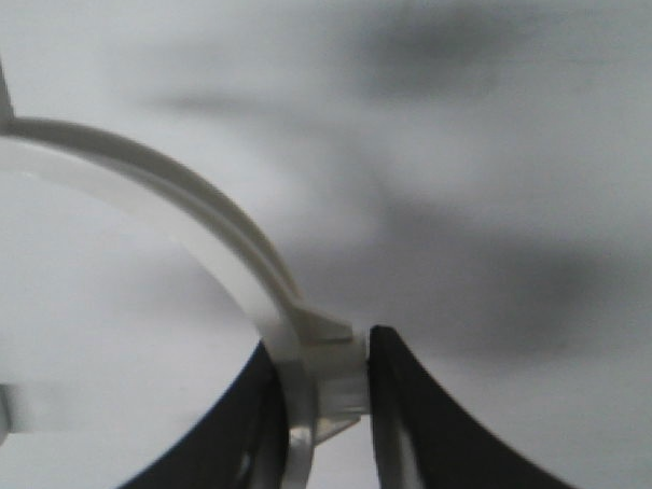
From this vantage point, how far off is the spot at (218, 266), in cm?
9.7 centimetres.

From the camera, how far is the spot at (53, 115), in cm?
17.2 centimetres.

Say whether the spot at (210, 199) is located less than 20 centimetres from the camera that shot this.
Yes.

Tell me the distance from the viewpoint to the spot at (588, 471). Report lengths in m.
0.211 metres.

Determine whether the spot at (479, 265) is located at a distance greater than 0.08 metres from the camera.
Yes.

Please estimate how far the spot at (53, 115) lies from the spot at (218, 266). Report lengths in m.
0.112 metres.

